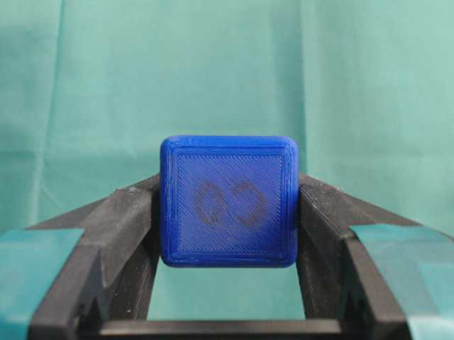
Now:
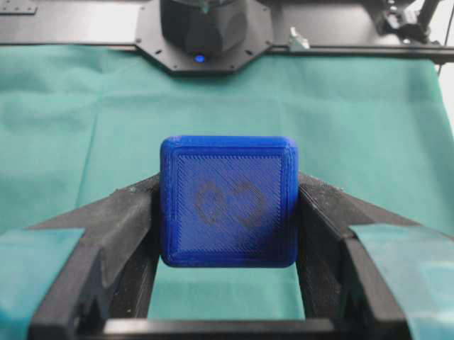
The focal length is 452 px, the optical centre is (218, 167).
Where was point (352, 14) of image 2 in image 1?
out of view
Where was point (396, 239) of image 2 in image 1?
on the gripper
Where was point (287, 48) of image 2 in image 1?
out of view
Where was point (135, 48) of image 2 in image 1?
out of view
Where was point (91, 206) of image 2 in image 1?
on the gripper
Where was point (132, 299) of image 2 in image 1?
on the gripper
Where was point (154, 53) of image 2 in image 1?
out of view
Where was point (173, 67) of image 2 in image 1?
out of view
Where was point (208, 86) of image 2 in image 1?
out of view
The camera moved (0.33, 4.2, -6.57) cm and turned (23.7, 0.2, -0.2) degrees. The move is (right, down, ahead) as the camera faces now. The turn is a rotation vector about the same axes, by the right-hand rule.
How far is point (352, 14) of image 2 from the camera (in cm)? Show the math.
Match in image 1: out of view, so can't triangulate
Depth ≈ 72.5 cm
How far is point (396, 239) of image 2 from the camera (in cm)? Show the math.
Match in image 1: it moves with the camera, so can't triangulate
Depth ≈ 9.7 cm
